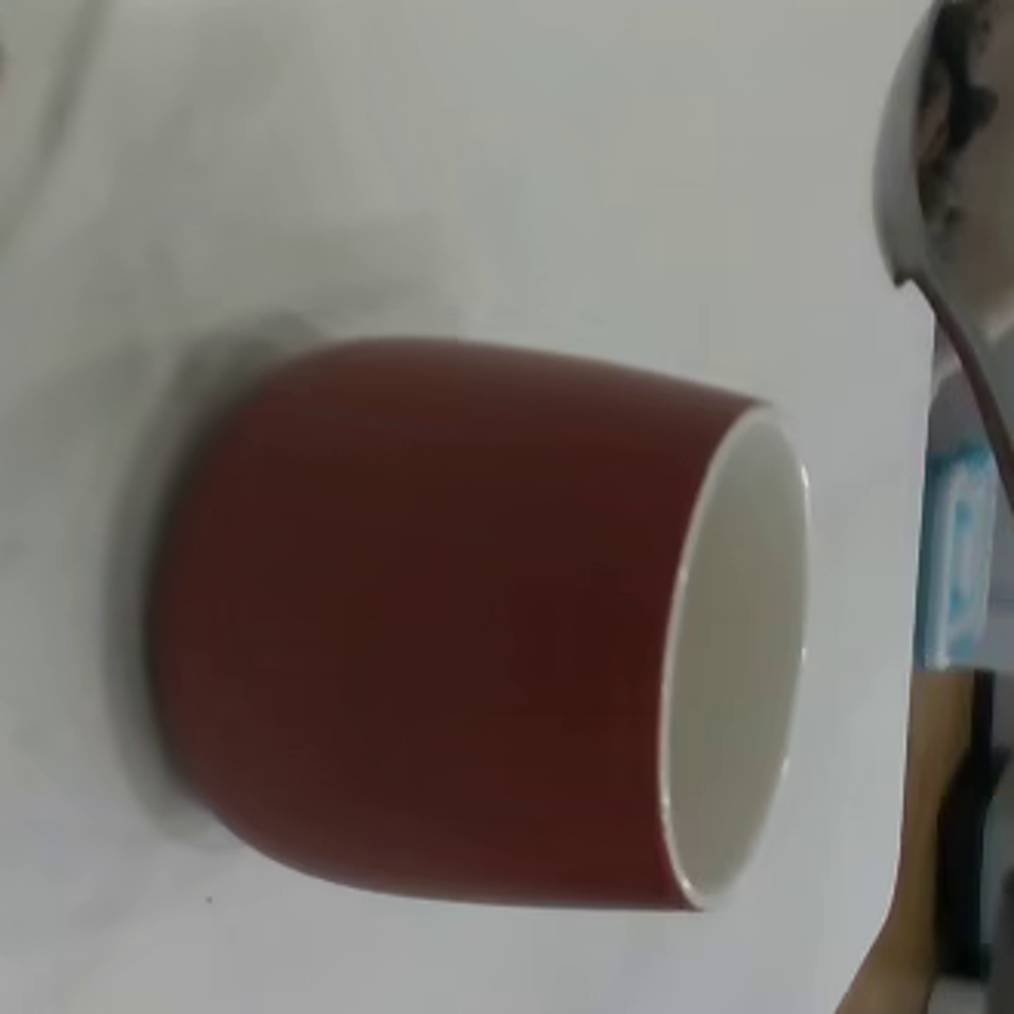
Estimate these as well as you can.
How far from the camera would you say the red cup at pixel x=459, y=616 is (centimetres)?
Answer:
27.0
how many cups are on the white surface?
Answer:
just one
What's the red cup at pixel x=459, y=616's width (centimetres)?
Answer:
11.5
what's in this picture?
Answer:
a dark red cup with a white inside on a white surface, seen sideways, with some blurry clutter off to the right.
